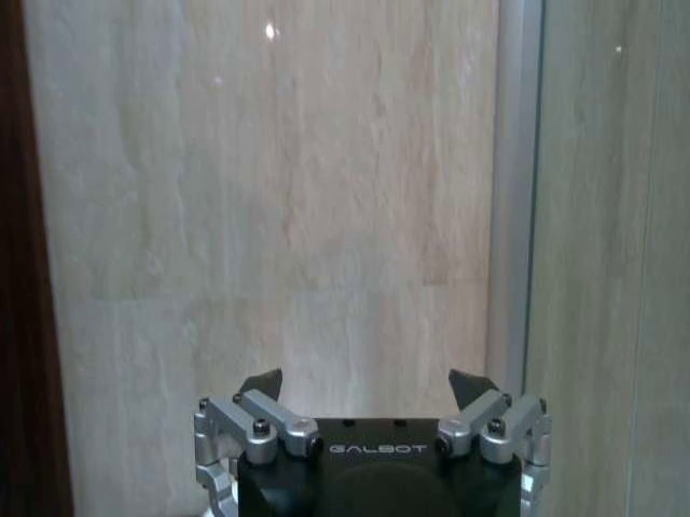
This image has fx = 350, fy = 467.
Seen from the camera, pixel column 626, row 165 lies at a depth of 46.9 cm.
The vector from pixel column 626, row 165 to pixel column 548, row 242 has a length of 14.5 cm.
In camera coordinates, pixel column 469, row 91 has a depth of 42.8 cm.
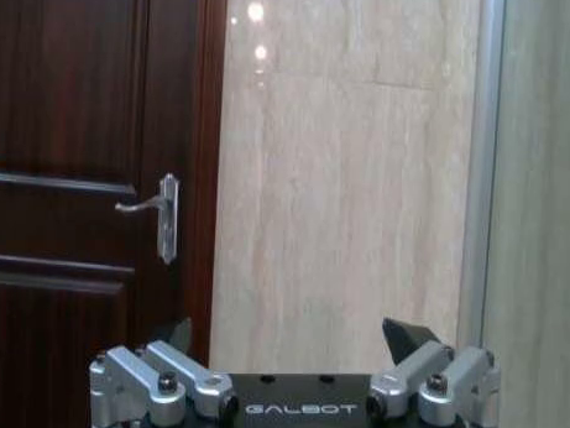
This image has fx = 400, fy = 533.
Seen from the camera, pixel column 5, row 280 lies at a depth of 88.9 cm.
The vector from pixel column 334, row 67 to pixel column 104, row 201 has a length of 55.7 cm.
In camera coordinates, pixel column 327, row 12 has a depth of 80.7 cm.
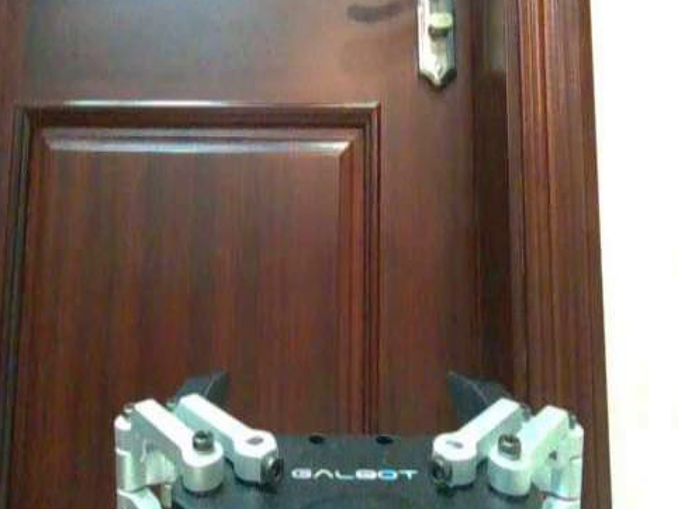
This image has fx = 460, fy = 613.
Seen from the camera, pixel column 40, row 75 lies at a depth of 54.6 cm.
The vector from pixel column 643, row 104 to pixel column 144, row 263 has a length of 55.7 cm.
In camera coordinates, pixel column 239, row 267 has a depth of 54.3 cm.
